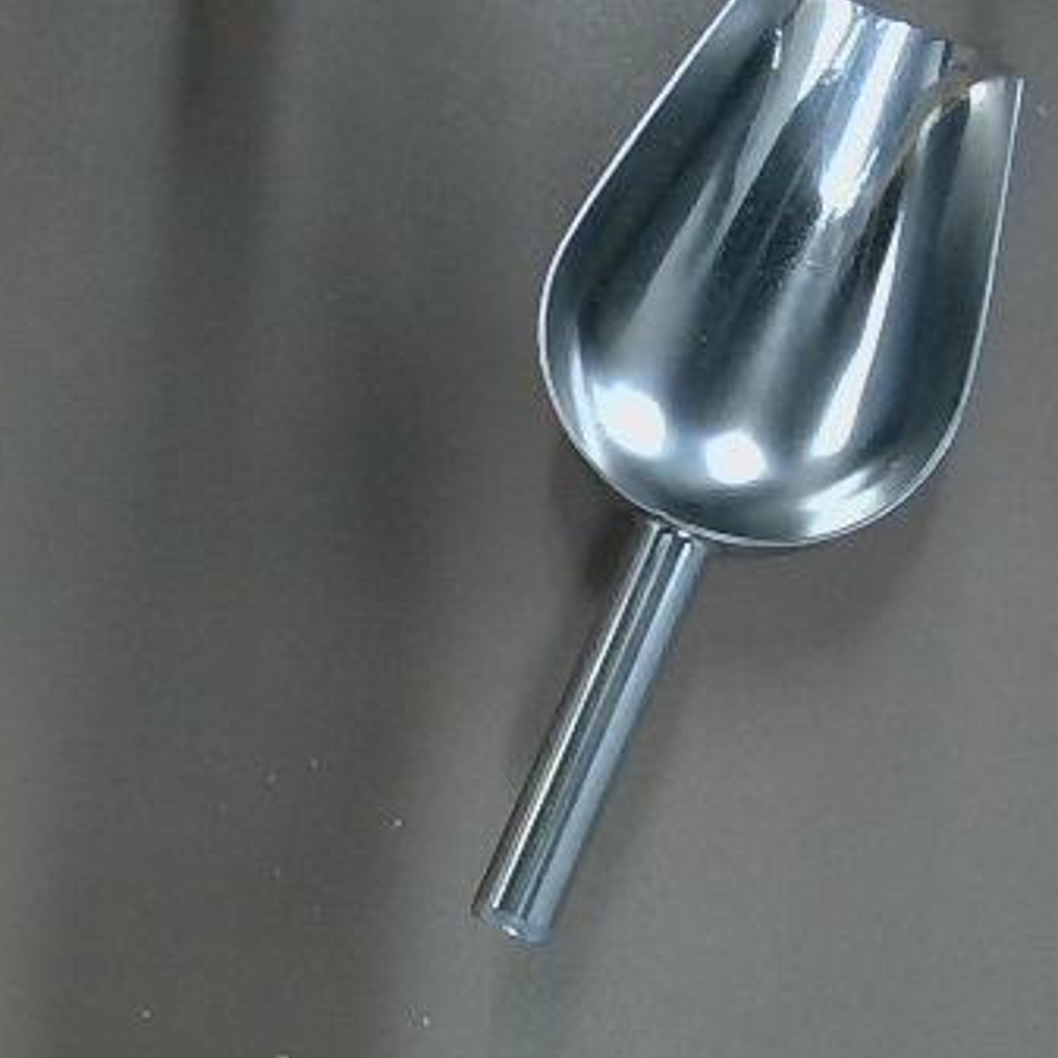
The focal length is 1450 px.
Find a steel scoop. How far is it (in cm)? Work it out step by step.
Location: (764, 312)
Edge pixels: (504, 930), (894, 21)
Size in pixels = √((894 − 504)² + (930 − 21)²) = 989 px
True size ≈ 23.1 cm
Depth = focal length × true size ÷ size in pixels = 1450 × 23.1 ÷ 989 = 33.9 cm
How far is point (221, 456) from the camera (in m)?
0.365
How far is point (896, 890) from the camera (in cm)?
36.4
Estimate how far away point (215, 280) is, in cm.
36.5
